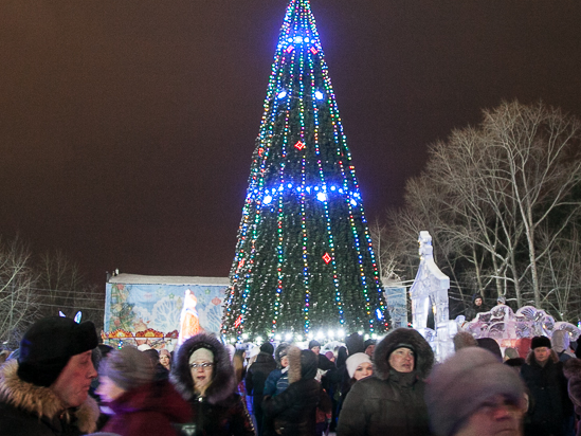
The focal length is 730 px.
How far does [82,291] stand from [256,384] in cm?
6372

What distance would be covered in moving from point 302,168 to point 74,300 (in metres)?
54.0

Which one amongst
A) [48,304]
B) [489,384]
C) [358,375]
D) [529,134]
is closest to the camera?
[489,384]

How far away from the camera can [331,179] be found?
18617mm

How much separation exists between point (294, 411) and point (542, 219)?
2818cm

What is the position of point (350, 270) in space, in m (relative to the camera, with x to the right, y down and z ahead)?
(1.52, 1.30, 18.37)

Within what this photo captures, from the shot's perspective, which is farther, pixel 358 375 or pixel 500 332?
pixel 500 332

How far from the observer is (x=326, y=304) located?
18.1 metres

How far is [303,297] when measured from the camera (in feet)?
59.1

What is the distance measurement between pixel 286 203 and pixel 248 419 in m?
13.5

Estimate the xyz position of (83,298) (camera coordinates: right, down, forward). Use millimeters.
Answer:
(-18914, 7340, 68261)

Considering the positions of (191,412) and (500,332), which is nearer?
(191,412)

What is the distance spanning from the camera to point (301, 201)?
18261 millimetres

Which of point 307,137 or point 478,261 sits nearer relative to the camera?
point 307,137

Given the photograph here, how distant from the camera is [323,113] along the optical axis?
18.9 meters

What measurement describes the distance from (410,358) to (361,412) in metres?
0.44

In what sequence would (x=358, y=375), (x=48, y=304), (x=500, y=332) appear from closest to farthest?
(x=358, y=375)
(x=500, y=332)
(x=48, y=304)

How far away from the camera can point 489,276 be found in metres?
33.8

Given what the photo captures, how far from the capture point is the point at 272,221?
59.8ft

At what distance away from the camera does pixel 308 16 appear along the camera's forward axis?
63.6 feet

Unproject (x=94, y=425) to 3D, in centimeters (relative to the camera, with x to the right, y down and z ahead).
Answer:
(-73, 78, 283)

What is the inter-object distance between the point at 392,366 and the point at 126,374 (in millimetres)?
1630

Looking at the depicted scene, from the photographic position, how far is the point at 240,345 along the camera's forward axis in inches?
701
